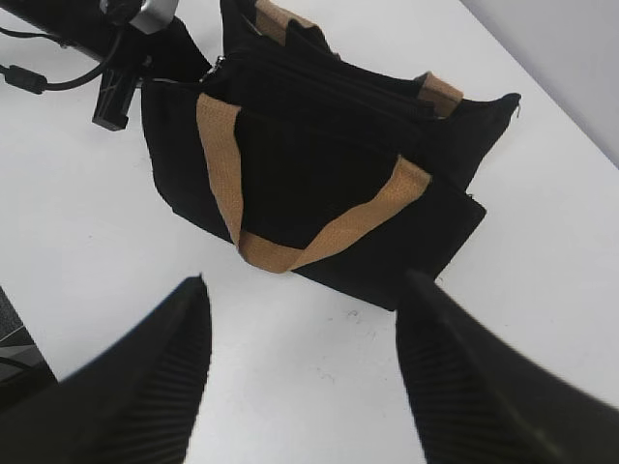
### How big is the gap between the gripper tips and the bag at [319, 185] in inches? Tell me briefly.
8 inches in a straight line.

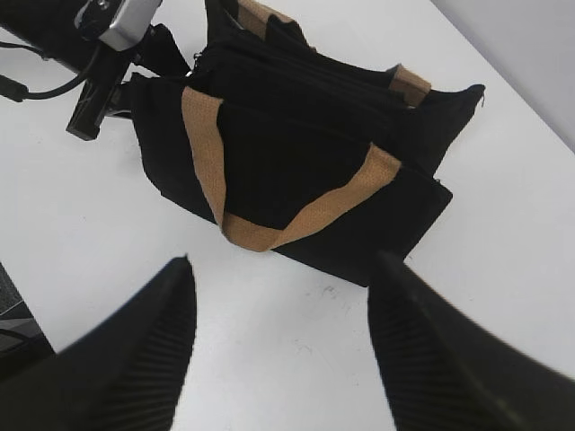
### How big is the gap between the gripper tips and the bag at [296, 153] in inches? Tell me briefly.
8 inches in a straight line.

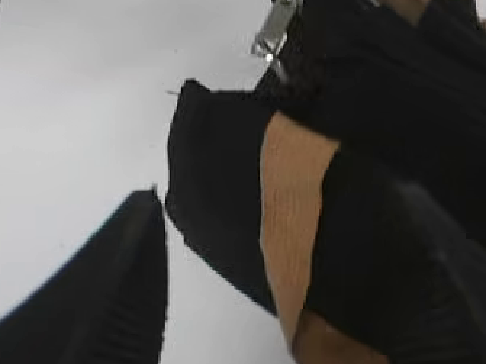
### How big is the gap between the gripper tips and the black bag at [469, 137] in inches? Tell me briefly.
6 inches in a straight line.

